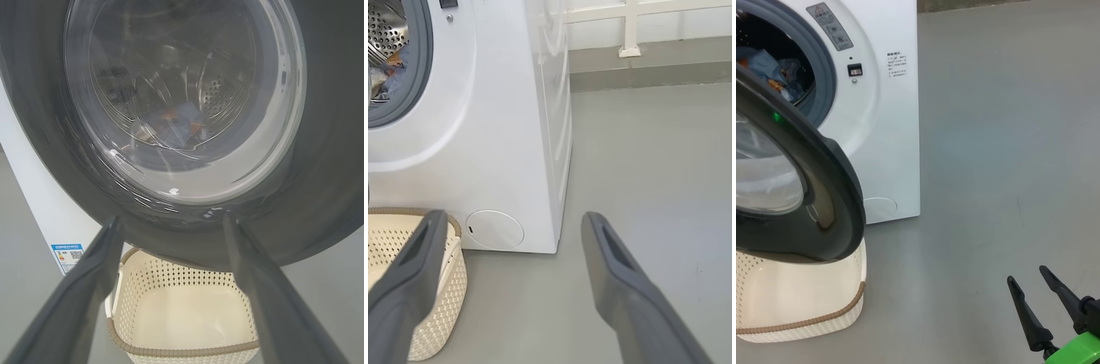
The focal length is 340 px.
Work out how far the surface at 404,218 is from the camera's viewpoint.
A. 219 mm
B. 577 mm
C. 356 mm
B. 577 mm
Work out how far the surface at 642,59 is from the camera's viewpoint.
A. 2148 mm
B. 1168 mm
B. 1168 mm
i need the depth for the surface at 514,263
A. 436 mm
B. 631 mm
B. 631 mm
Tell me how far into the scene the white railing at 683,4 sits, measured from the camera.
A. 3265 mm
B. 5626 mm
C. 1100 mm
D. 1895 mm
C. 1100 mm
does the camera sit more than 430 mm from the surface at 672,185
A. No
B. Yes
B. Yes
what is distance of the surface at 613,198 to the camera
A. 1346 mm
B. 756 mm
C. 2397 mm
B. 756 mm
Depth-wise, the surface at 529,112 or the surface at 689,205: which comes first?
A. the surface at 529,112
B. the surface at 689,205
A. the surface at 529,112
